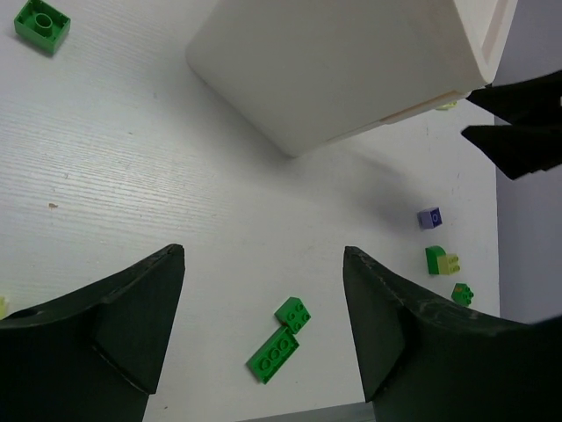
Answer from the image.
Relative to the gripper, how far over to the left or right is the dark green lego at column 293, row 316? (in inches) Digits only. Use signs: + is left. -1.1
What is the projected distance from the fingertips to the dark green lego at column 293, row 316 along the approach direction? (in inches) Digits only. 3.5
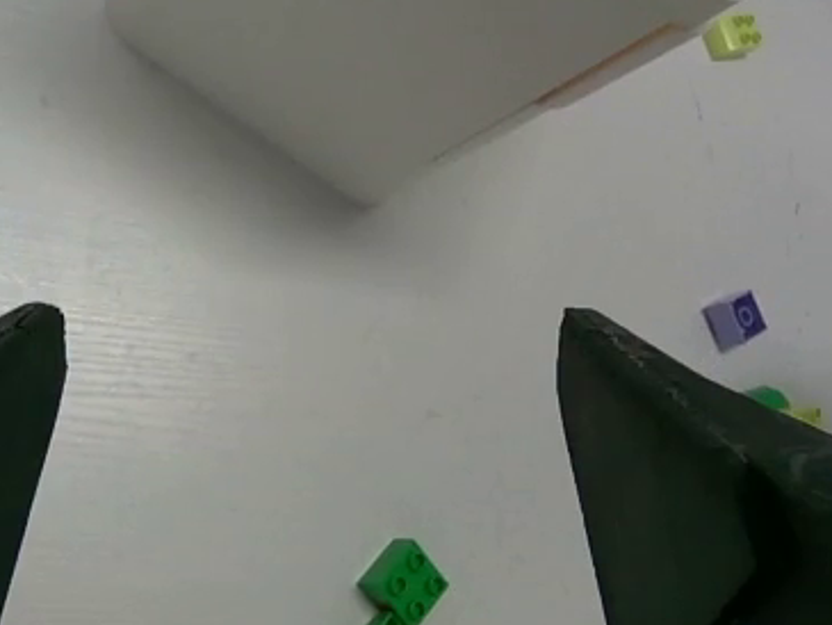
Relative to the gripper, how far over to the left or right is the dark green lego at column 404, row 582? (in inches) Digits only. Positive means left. -1.5
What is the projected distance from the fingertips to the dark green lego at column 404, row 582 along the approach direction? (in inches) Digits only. 2.5
